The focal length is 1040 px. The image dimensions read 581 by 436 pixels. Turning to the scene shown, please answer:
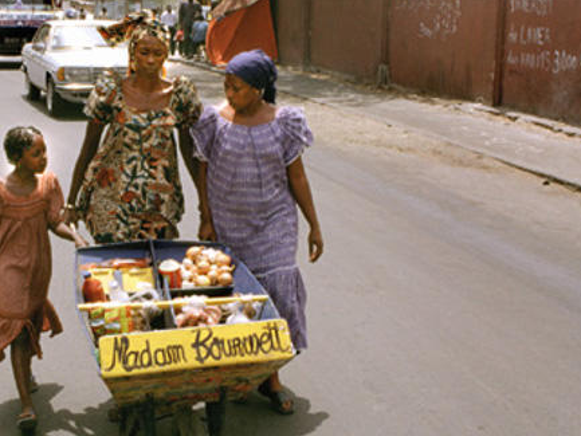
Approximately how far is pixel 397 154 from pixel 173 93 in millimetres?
8739

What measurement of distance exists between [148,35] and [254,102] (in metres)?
0.59

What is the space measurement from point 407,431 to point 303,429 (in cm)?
45

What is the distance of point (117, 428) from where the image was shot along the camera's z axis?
14.8 feet

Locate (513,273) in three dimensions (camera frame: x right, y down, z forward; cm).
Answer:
(156, 39, 738)

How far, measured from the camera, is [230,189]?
4561 mm

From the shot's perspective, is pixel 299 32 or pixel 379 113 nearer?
pixel 379 113

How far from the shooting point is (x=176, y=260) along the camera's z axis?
4.41 meters

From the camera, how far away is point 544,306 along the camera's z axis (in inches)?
259

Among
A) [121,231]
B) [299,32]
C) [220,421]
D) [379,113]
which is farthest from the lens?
[299,32]

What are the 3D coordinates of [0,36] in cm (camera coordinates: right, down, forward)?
(-752, -471, 2675)

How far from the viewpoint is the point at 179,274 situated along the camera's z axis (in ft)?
13.6

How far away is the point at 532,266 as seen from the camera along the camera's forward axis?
761cm

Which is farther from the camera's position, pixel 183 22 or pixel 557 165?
pixel 183 22

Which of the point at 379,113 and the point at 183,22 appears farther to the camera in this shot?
the point at 183,22

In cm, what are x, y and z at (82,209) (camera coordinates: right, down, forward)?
(-98, -4, 485)

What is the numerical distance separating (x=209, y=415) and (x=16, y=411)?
4.23ft

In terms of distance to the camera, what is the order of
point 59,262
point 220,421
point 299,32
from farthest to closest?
point 299,32 → point 59,262 → point 220,421

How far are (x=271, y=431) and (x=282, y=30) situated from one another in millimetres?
25366

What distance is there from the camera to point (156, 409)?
152 inches

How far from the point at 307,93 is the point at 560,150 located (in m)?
8.61

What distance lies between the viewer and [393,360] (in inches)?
214

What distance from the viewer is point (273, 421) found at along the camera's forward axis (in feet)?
15.3
